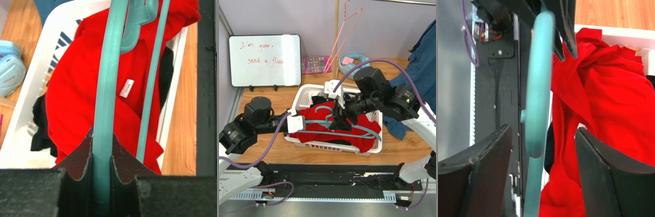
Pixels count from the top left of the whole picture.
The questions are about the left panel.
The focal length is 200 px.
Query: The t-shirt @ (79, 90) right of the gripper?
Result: no
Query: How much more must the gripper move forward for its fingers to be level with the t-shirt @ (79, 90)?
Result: 129 mm
